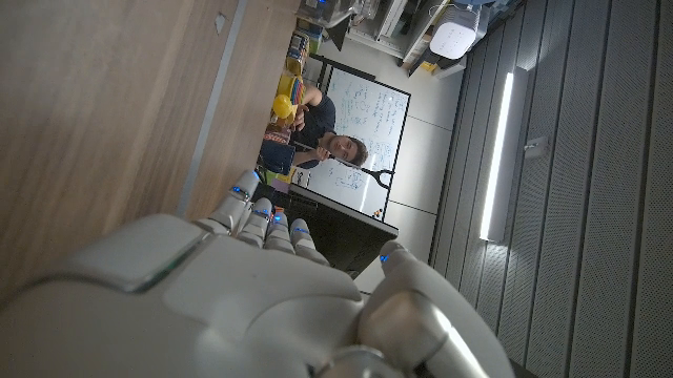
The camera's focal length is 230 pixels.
- Please tell me the depth of the surface at <287, 64> as seen from the camera.
1: 2.5 feet 2: 7.7 feet 3: 3.6 feet 4: 5.3 feet
- 1
- what depth is the surface at <200, 129> at
1: 0.2 feet 2: 0.3 feet 3: 0.7 feet
- 3
- The surface at <249, 77> is how far from the camera?
1: 1.1 feet 2: 2.1 feet
- 1
- So how far away from us is the surface at <470, 263> in this picture?
1: 3.1 feet 2: 6.1 feet
- 2
